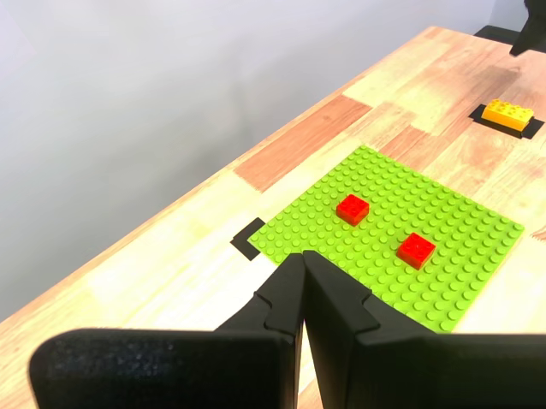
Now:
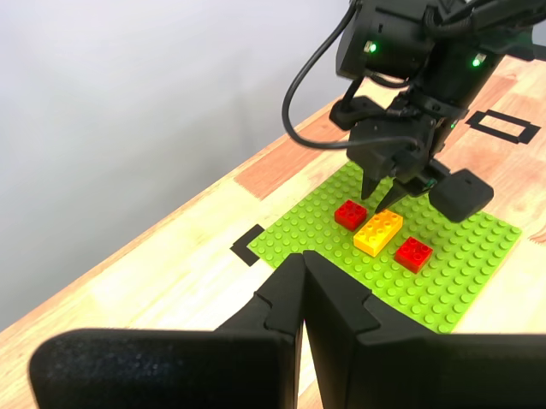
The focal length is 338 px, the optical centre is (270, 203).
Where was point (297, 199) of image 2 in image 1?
[298, 193]
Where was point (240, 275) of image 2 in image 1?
[240, 270]
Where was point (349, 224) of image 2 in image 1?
[351, 219]
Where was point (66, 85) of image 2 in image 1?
[59, 70]
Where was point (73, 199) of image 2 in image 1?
[67, 188]
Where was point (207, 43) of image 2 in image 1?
[205, 29]
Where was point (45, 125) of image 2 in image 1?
[38, 112]
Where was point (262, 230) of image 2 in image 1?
[262, 224]
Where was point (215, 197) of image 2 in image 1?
[214, 189]
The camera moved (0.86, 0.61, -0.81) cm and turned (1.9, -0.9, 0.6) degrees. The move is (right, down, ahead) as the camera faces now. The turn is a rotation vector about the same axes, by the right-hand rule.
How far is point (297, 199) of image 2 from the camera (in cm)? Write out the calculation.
Same point in image 1: (298, 193)
Lens distortion: small
Without the rotation = (298, 193) rotated by (-1.9, 0.9, -0.6) degrees = (303, 204)
Shift in x = 303 − 297 = 6 px, too small to triangulate
Estimated depth ≈ 52.1 cm
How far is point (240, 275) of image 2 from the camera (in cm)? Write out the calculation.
Same point in image 1: (240, 270)
Lens distortion: small
Without the rotation = (240, 270) rotated by (-1.9, 0.9, -0.6) degrees = (246, 282)
Shift in y = 282 − 275 = 7 px, too small to triangulate
Estimated depth ≈ 44.5 cm
